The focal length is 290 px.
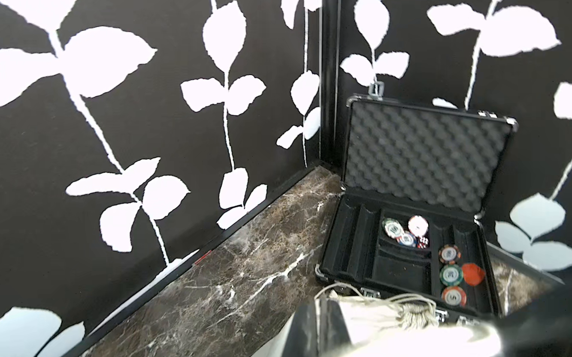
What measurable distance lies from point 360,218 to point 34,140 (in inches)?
20.85

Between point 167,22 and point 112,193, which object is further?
point 112,193

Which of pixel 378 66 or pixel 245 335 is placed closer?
pixel 245 335

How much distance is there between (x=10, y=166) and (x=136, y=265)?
0.246 m

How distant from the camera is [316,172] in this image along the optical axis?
0.776 metres

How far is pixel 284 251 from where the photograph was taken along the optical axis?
599mm

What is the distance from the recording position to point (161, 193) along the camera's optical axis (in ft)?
1.737

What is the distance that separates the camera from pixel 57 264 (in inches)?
18.13

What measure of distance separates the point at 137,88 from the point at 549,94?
637 millimetres

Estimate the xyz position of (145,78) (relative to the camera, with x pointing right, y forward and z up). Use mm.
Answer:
(-198, 429, 136)

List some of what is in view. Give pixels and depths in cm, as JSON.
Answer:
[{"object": "chips", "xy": [452, 275], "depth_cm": 50.1}, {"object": "case", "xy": [427, 150], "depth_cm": 54.6}]

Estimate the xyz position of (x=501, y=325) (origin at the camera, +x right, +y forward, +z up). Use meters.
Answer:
(0.108, 0.139, -0.068)

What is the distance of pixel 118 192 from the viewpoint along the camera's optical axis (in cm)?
47.5

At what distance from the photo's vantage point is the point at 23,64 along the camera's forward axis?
33.7 centimetres

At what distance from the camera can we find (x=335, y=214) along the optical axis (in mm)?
617

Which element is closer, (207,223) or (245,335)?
(245,335)

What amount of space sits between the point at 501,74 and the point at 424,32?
0.155m

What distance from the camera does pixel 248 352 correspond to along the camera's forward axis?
18.63 inches
